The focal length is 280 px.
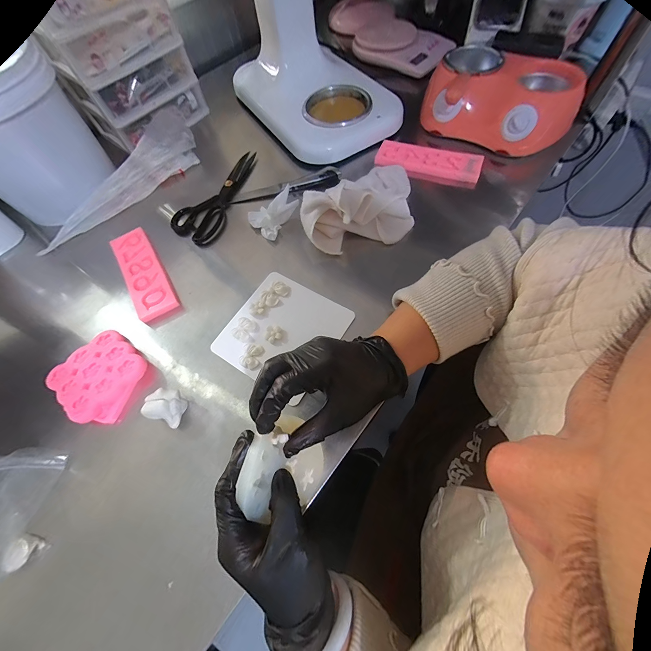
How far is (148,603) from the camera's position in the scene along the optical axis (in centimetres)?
26.6

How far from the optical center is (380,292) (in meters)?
0.829

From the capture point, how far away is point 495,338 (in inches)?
12.42

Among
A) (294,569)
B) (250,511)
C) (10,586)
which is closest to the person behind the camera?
(294,569)

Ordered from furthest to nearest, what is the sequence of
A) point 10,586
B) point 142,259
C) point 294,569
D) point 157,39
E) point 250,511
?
point 157,39
point 142,259
point 10,586
point 250,511
point 294,569

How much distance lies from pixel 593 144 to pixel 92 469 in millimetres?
957

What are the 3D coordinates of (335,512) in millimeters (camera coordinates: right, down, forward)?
(17, 309, 471)

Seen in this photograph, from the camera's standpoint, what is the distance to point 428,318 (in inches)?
11.44

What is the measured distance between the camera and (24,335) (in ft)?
1.813

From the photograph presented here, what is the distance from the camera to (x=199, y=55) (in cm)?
69.7

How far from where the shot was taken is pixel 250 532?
0.228m

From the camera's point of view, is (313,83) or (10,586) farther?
(313,83)

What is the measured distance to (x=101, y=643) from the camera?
25.5 cm

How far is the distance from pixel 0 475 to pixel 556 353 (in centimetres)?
56.2

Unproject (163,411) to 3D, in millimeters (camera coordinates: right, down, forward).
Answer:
(-183, 97, 322)

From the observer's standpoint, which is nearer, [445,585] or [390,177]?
[445,585]

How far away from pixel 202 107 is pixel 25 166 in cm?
34.3

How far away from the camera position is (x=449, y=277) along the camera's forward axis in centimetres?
30.6

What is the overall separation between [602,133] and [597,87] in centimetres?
11.4

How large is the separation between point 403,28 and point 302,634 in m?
1.064

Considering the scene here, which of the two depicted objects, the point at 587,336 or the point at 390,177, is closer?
the point at 587,336

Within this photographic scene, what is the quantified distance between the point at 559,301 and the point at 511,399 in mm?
116

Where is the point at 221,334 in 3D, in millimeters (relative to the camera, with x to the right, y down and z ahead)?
(-139, 12, 380)
